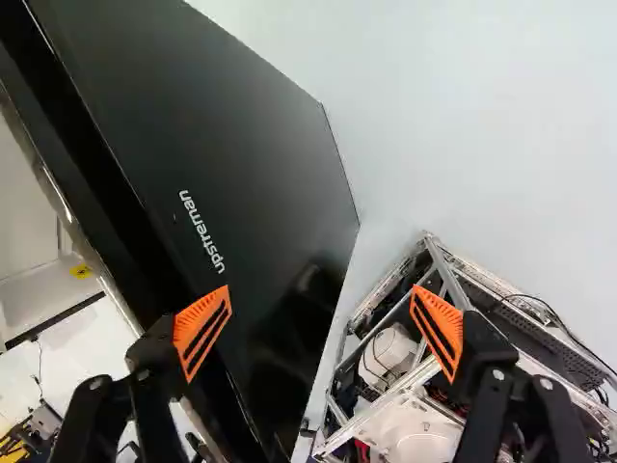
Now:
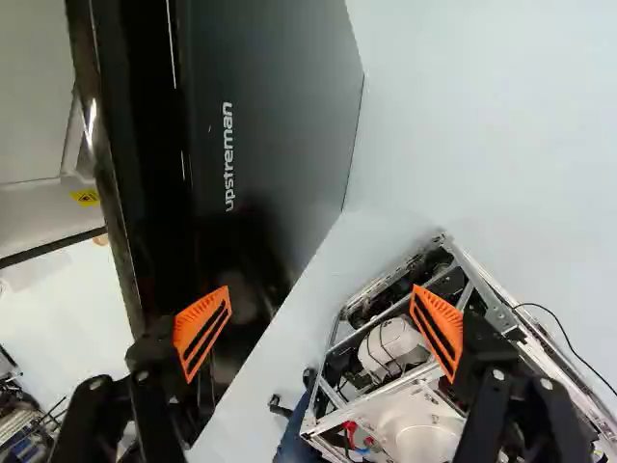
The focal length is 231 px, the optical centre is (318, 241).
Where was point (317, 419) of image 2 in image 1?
[326, 438]
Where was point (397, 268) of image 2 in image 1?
[392, 275]
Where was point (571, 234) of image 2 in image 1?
[558, 214]
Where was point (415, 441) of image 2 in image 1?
[413, 450]
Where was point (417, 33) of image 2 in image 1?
[363, 58]
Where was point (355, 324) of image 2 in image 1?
[361, 337]
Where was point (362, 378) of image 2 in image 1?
[373, 391]
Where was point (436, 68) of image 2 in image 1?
[387, 85]
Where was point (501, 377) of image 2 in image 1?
on the gripper
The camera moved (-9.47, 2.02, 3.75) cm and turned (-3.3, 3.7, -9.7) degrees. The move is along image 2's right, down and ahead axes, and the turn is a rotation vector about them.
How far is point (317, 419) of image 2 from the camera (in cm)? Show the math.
Same point in image 1: (326, 438)
Lens distortion: small
Without the rotation = (326, 438) rotated by (3.3, -3.7, 9.7) degrees = (280, 414)
Disparity in x = 280 - 317 = -37 px
Pixels from centre = 280 - 318 = -38 px
Depth = (focal length · move right - pixels from centre · move ahead) / disparity = (231 · (-9.47) - (-38) · 3.75) / (-37) = (-2187.57 - (-142.5)) / (-37) = -2045.07 / (-37) = 55.3 cm
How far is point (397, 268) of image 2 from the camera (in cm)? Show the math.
Same point in image 1: (392, 275)
Lens distortion: small
Without the rotation = (392, 275) rotated by (3.3, -3.7, 9.7) degrees = (370, 271)
Disparity in x = 370 - 397 = -27 px
Pixels from centre = 370 - 318 = 52 px
Depth = (focal length · move right - pixels from centre · move ahead) / disparity = (231 · (-9.47) - 52 · 3.75) / (-27) = (-2187.57 - 195) / (-27) = -2382.57 / (-27) = 88.2 cm
